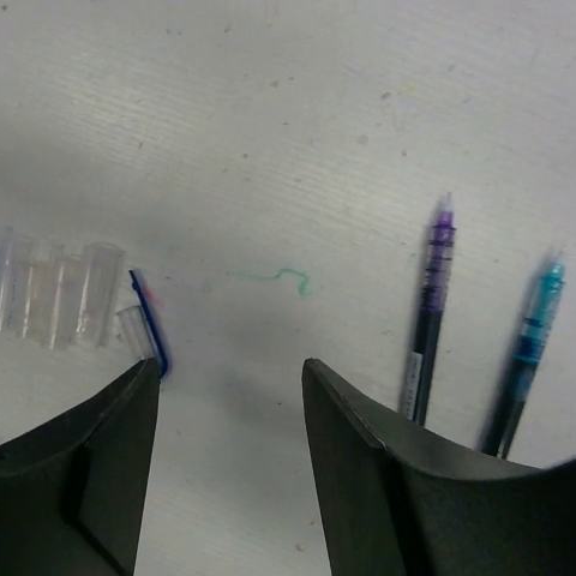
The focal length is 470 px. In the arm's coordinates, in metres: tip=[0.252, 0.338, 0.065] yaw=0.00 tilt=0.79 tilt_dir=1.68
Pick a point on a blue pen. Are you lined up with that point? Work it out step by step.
Blue pen: pixel (538, 323)
Spot straight below the gripper: (243, 325)
Offset right in the image ≈ 0.118 m
Offset up in the image ≈ 0.004 m
Image right, in the arm's axes = (cos(yaw), sin(yaw)) = (cos(0.00), sin(0.00)) = (1.000, 0.000)
Image up, in the arm's axes = (-sin(yaw), cos(yaw)) = (0.000, 1.000)
Move = offset right · image right + offset up · image up = 0.118 · (1.000, 0.000) + 0.004 · (0.000, 1.000) = (0.118, 0.004) m
Goal = tip + move = (0.252, 0.338) + (0.118, 0.004) = (0.370, 0.342) m
Distance to move = √(0.118² + 0.004²) = 0.118 m
Lined up (within 0.02 m)? 0.118 ≥ 0.02, so no
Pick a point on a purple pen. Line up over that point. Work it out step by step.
Purple pen: pixel (420, 366)
Spot straight below the gripper: (243, 325)
Offset right in the image ≈ 0.073 m
Offset up in the image ≈ -0.015 m
Image right, in the arm's axes = (cos(yaw), sin(yaw)) = (cos(0.00), sin(0.00)) = (1.000, 0.000)
Image up, in the arm's axes = (-sin(yaw), cos(yaw)) = (0.000, 1.000)
Move = offset right · image right + offset up · image up = 0.073 · (1.000, 0.000) + (-0.015) · (0.000, 1.000) = (0.073, -0.015) m
Goal = tip + move = (0.252, 0.338) + (0.073, -0.015) = (0.325, 0.323) m
Distance to move = √(0.073² + (-0.015)²) = 0.075 m
Already lined up (within 0.02 m)? 0.075 ≥ 0.02, so no
